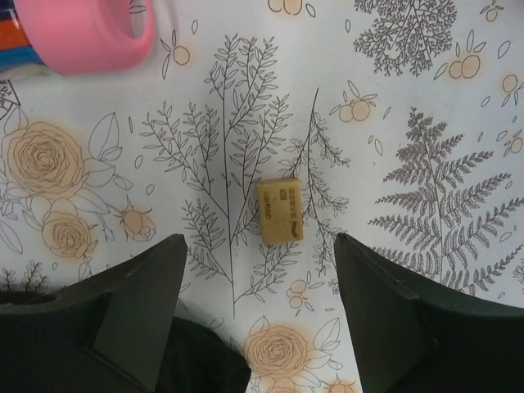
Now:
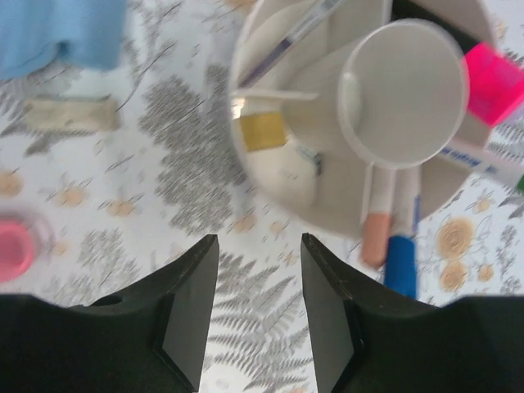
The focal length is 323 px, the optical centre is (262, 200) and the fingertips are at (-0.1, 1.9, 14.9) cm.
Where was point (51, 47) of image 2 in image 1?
out of view
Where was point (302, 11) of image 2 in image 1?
out of view
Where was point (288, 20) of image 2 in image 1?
out of view
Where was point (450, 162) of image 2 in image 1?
out of view
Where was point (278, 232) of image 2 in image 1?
[509, 94]
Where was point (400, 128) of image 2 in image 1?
out of view
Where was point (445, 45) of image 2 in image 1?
out of view
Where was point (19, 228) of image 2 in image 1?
out of view
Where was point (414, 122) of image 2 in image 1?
out of view
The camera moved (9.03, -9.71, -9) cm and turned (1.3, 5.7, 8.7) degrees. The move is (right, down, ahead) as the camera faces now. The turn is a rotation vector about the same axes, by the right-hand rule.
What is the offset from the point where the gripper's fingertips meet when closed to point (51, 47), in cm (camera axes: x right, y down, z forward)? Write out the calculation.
Match in image 1: out of view, so can't triangulate
Depth by eye ≈ 18.0 cm
Right of the camera ≈ -11.9 cm
Down from the camera ≈ -8.7 cm
From the fingertips = (right, down, depth) − fingertips = (-11.9, -8.7, 18.0) − (-0.1, 1.9, 14.9) = (-11.8, -10.6, 3.1) cm
If I closed now, would that point be between the fingertips? no
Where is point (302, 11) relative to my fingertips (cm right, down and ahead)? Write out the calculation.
Match in image 1: out of view, so can't triangulate
Depth by eye ≈ 21.3 cm
Right of the camera ≈ 2.7 cm
Down from the camera ≈ -12.6 cm
From the fingertips = (right, down, depth) − fingertips = (2.7, -12.6, 21.3) − (-0.1, 1.9, 14.9) = (2.8, -14.5, 6.4) cm
If I closed now, would that point be between the fingertips? no
